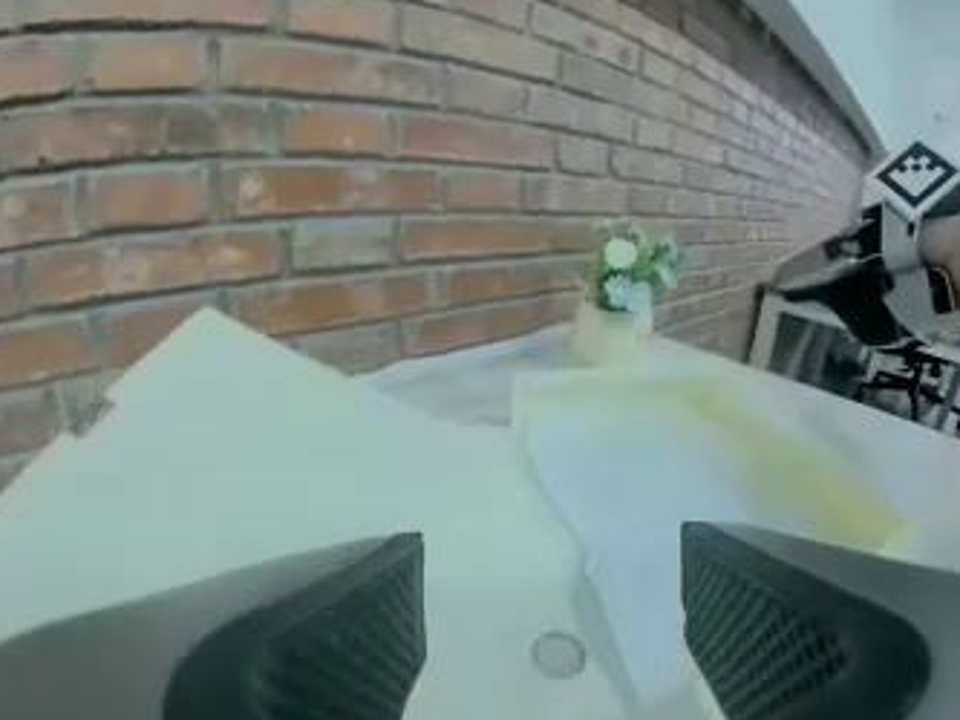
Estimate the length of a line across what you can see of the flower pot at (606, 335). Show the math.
Real size ≈ 9.5 cm
Edge pixels: (573, 331), (644, 340)
Size in pixels = √((644 − 573)² + (340 − 331)²) = 72 px
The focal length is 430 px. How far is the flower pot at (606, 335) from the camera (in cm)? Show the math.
Distance from the camera = focal length × real size / size in pixels = 430 × 9.5 / 72 = 56.7 cm
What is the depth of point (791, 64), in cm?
110.1
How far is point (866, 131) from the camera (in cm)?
171.4
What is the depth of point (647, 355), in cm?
60.0
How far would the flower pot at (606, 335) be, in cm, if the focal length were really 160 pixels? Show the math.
Distance from the camera = focal length × real size / size in pixels = 160 × 9.5 / 72 = 21.1 cm
